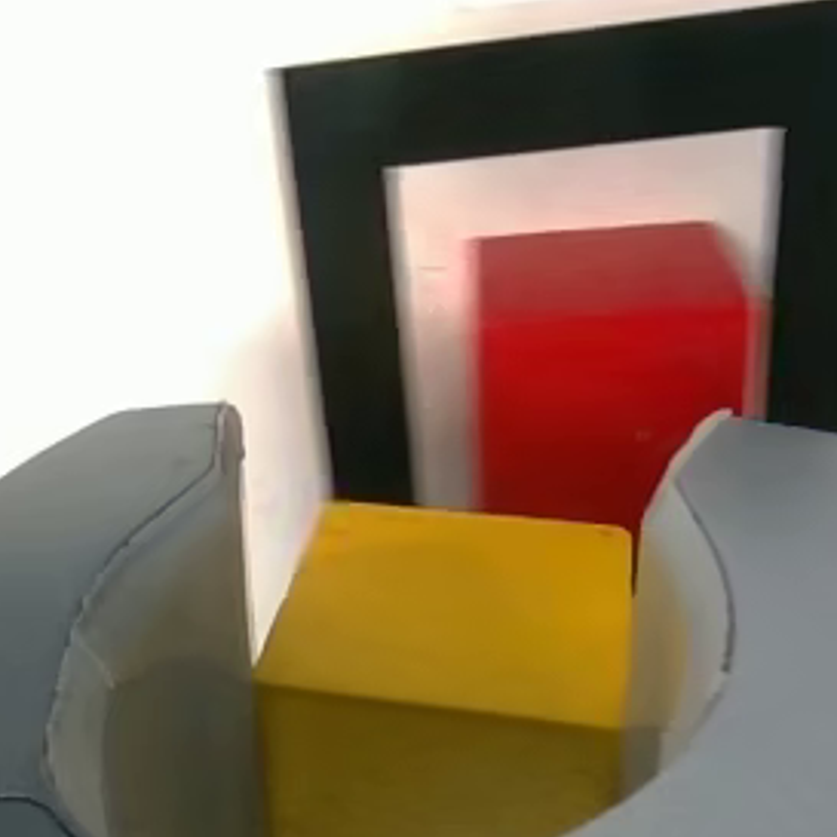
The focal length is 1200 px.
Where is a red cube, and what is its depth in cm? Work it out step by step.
Location: (617, 372)
Edge pixels: (476, 379), (758, 373)
Apparent size = √((758 - 476)² + (379 - 373)²) = 282 px
True size ≈ 4.0 cm
Depth = focal length × true size / apparent size = 1200 × 4.0 / 282 = 17.0 cm
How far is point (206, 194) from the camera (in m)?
0.210
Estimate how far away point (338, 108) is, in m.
0.199
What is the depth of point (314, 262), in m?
0.213
